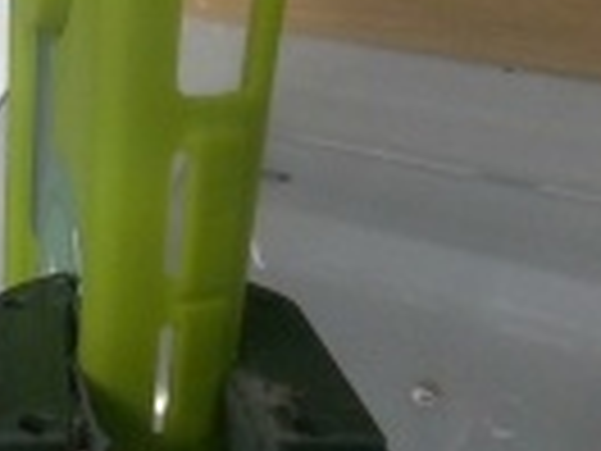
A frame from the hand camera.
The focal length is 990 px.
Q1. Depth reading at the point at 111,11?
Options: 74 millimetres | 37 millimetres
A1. 74 millimetres

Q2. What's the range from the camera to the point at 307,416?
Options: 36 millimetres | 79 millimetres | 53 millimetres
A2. 79 millimetres

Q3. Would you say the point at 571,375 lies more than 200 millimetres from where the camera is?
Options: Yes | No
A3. Yes

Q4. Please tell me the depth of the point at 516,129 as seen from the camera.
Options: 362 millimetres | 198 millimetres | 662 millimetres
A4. 362 millimetres

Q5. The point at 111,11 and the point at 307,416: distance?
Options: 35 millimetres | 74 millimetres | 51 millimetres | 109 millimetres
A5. 35 millimetres

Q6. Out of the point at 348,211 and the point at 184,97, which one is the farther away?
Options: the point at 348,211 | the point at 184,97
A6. the point at 348,211

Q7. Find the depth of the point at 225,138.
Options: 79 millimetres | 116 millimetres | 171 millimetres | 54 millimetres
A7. 79 millimetres

